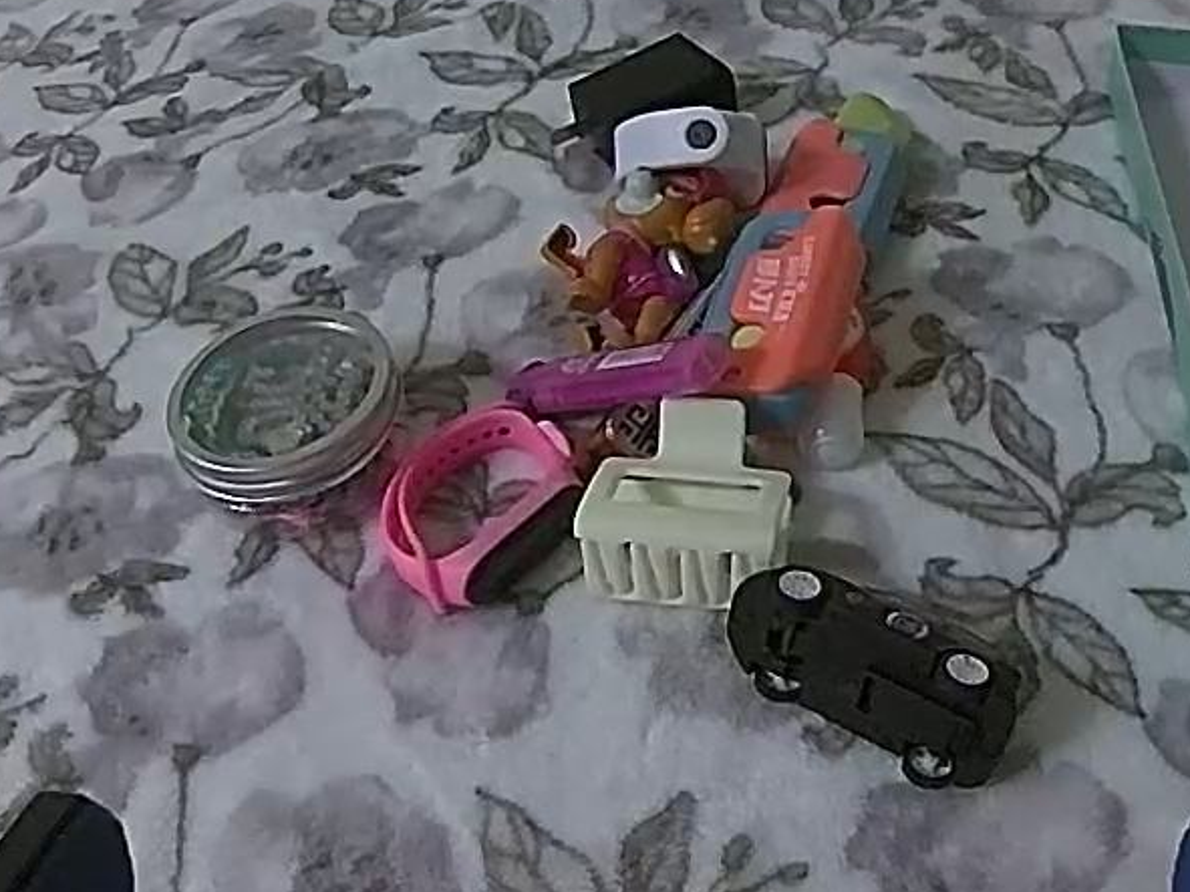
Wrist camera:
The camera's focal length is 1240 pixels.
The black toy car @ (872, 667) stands 3.2 centimeters high.
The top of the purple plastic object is 4.5 centimeters above the bed.
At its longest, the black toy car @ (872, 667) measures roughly 7.4 centimeters.
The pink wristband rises 1.6 centimeters from the bed.
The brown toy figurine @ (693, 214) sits 38.8 centimeters from the camera.
